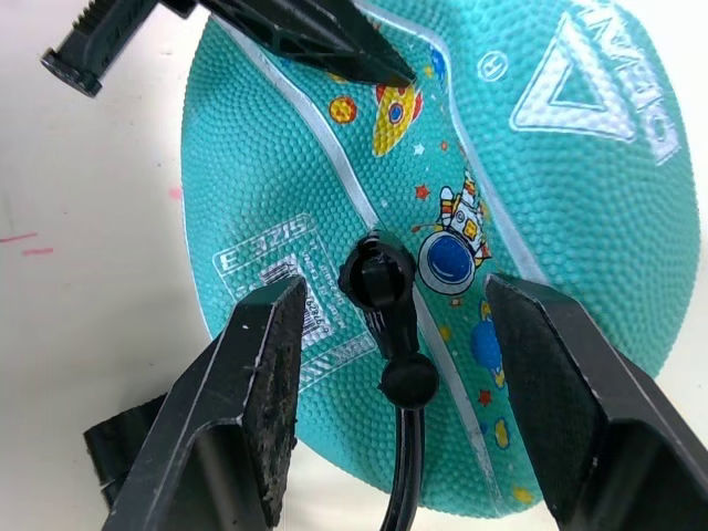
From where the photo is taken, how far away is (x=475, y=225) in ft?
0.40

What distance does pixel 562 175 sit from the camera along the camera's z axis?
94 mm

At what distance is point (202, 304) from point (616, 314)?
127mm

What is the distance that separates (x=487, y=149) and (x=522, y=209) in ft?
0.05

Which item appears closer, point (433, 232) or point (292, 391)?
point (292, 391)

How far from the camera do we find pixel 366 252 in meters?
0.10

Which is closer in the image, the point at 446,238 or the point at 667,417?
the point at 667,417

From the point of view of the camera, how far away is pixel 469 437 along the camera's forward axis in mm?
118

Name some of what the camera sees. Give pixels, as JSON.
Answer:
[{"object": "needle", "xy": [381, 278]}]

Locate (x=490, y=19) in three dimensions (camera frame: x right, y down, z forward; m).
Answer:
(0.031, -0.056, 0.100)

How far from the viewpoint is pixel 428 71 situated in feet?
0.41

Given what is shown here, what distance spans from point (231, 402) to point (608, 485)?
0.178 feet

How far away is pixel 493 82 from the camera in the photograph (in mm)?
100

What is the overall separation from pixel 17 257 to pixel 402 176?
0.23m

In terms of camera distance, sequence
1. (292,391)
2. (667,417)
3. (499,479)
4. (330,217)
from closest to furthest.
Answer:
(667,417), (292,391), (499,479), (330,217)

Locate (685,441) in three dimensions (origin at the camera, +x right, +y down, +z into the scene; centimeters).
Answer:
(4.3, 2.3, 5.6)

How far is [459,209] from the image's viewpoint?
0.412 ft

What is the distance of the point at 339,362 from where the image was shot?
0.13 meters
